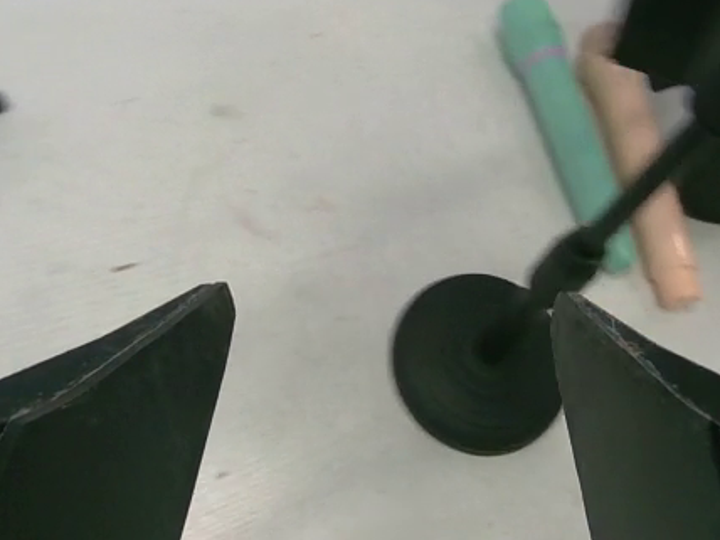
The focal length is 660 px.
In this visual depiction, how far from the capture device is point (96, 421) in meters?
0.09

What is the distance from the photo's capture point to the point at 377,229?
1.415ft

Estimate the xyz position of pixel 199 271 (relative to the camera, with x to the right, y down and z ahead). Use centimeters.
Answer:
(-9.4, 0.1, 40.0)

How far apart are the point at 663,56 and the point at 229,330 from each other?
0.451 feet

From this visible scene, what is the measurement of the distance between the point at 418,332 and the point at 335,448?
3.15 inches

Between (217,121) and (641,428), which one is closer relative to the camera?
(641,428)

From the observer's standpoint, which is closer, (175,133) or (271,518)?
(271,518)

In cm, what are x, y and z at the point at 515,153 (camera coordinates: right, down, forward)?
(11.5, -8.5, 47.6)

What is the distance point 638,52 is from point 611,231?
0.295 feet

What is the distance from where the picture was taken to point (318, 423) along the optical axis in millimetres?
371

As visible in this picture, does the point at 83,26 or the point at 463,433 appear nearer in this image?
the point at 463,433

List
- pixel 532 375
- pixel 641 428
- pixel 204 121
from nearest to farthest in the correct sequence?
pixel 641 428
pixel 532 375
pixel 204 121

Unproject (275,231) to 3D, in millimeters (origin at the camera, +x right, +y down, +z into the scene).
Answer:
(-53, -25, 419)

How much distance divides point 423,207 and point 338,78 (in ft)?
0.40

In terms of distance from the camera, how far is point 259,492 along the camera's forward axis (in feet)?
1.15

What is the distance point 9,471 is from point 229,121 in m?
0.40

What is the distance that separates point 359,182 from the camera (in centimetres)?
44.5

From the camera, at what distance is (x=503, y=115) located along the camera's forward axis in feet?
1.61

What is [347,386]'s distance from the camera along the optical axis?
382 millimetres

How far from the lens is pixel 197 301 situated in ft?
0.45

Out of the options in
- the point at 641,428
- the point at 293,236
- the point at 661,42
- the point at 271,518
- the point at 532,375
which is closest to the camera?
the point at 641,428

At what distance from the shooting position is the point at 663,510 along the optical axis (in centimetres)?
8.3
